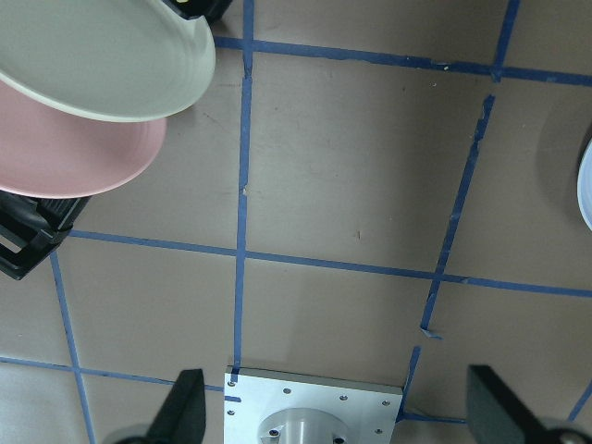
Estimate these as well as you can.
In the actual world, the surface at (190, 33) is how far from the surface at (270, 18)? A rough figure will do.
0.07 meters
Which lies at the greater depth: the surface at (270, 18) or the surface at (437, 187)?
the surface at (437, 187)
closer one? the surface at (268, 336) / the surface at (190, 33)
the surface at (190, 33)
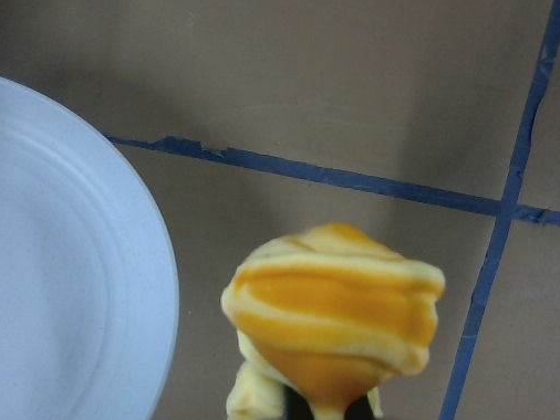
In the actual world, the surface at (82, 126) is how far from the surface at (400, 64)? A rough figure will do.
0.18 meters
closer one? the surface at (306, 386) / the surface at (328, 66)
the surface at (306, 386)
